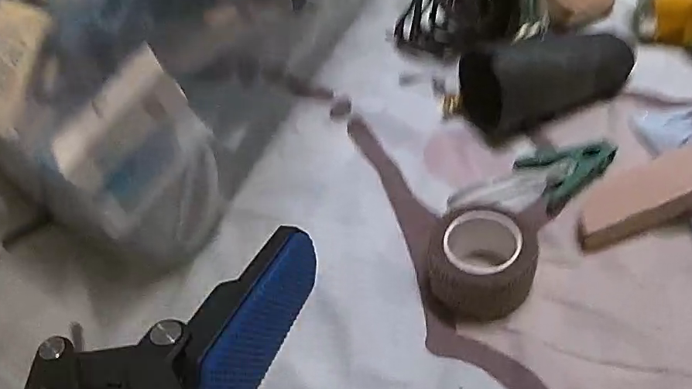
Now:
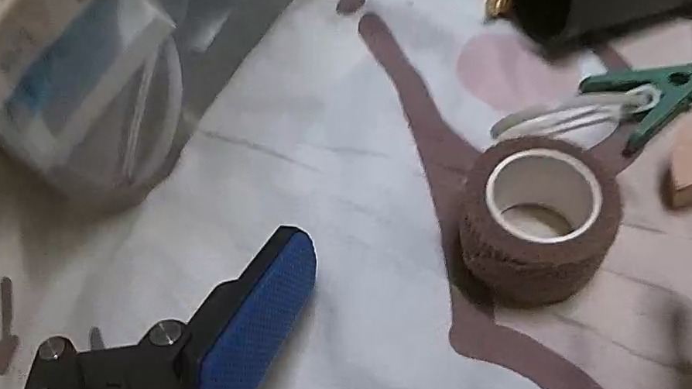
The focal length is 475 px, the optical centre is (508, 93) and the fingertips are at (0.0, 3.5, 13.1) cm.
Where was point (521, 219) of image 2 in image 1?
[469, 260]
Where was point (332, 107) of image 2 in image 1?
[332, 190]
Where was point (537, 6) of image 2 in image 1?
[478, 108]
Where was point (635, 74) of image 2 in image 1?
[557, 151]
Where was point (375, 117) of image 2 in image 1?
[364, 196]
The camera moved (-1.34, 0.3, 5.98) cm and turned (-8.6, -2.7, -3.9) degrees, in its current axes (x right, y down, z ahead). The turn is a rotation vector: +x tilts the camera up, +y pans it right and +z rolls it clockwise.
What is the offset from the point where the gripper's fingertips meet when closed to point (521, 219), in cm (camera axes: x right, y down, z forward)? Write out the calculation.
Same point in image 1: (469, 260)
Lens distortion: too large to triangulate
Depth by eye ≈ 13.8 cm
Right of the camera = (x - centre x) * depth / focal length = (521 - 508) * 13.8 / 475 = 0.4 cm
Down from the camera = (y - centre y) * depth / focal length = (219 - 93) * 13.8 / 475 = 3.7 cm
From the fingertips = (right, down, depth) - fingertips = (0.4, 3.7, 13.8) - (0.0, 3.5, 13.1) = (0.4, 0.2, 0.7) cm
Between the fingers? maybe
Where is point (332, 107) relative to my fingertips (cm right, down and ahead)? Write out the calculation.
Same point in image 1: (332, 190)
Lens distortion: too large to triangulate
Depth by eye ≈ 15.5 cm
Right of the camera ≈ -6.0 cm
Down from the camera ≈ 0.5 cm
From the fingertips = (right, down, depth) - fingertips = (-6.0, 0.5, 15.5) - (0.0, 3.5, 13.1) = (-6.0, -3.0, 2.4) cm
Between the fingers? no
